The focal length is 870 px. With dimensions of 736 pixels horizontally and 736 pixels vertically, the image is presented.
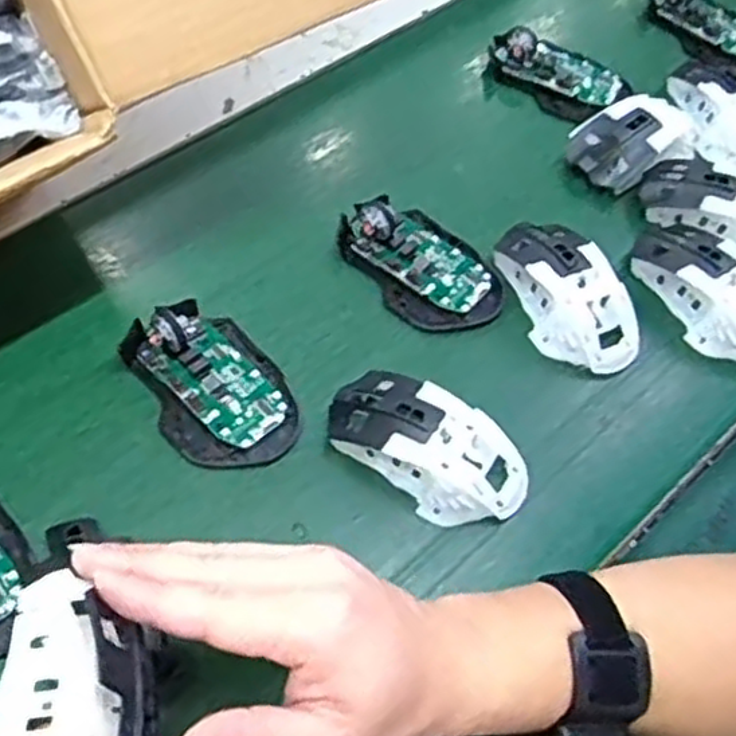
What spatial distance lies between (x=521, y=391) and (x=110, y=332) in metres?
0.253

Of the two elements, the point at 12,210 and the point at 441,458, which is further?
the point at 12,210

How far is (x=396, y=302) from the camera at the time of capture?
552 mm

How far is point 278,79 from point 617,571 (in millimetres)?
445

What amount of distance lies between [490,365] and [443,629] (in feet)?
0.676

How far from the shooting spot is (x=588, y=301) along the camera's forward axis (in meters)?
0.528

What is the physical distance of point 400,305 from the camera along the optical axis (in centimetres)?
55.1

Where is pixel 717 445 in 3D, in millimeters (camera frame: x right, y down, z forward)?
(212, 47, 523)

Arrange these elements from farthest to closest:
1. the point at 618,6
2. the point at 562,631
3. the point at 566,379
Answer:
1. the point at 618,6
2. the point at 566,379
3. the point at 562,631

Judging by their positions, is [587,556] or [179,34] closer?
[179,34]

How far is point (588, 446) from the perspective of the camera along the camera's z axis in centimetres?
51.9

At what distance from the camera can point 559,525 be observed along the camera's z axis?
0.494 m

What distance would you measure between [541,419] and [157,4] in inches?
12.13

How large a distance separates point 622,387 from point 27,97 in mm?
374

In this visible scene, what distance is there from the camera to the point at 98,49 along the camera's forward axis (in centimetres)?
42.2

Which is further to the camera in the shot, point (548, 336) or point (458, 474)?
point (548, 336)

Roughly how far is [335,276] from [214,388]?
117mm

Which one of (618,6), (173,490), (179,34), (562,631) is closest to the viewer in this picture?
(562,631)

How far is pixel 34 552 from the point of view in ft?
1.455

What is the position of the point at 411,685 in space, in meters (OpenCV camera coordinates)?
(0.017, 0.121, 0.329)

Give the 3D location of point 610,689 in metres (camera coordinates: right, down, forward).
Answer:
(0.101, 0.135, 0.362)

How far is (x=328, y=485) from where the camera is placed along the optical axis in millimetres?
481

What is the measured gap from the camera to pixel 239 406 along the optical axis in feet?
1.623
